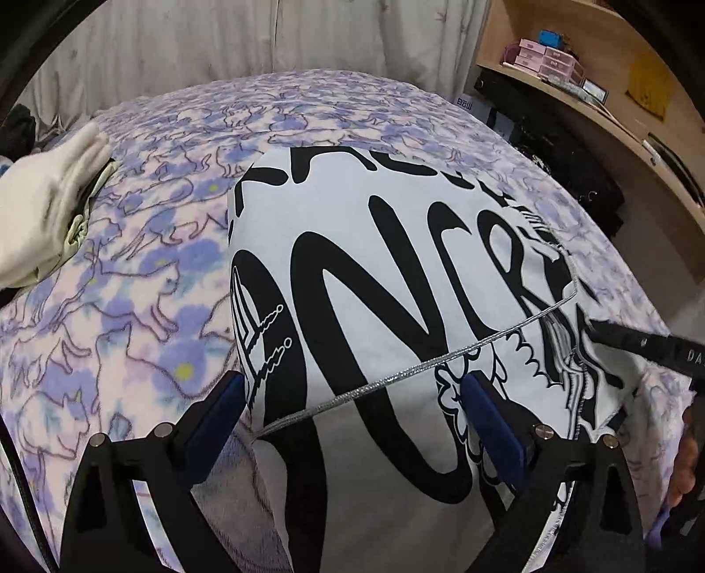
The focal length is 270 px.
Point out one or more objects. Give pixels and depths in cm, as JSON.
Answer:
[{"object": "bed", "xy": [132, 282], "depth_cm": 18.2}]

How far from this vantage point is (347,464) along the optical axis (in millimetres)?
79

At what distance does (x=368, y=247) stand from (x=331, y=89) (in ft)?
2.337

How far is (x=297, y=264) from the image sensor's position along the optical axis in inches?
4.53

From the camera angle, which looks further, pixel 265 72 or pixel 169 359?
pixel 265 72

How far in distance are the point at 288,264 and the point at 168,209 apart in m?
0.234

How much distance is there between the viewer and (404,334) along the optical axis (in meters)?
0.107

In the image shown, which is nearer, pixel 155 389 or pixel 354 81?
pixel 155 389

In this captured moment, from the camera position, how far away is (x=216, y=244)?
0.220m

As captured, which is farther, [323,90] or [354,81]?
[354,81]

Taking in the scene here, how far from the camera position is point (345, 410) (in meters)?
0.086

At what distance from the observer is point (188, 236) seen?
0.729 ft

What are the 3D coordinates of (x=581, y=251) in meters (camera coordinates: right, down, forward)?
(0.373, -0.077, 0.316)

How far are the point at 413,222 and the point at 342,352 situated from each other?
8.5cm

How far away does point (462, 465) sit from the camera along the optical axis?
82mm

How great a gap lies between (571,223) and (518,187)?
12.2 centimetres

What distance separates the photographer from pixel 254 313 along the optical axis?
0.111 meters

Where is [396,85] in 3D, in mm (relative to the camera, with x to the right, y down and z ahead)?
(164, -774, 748)
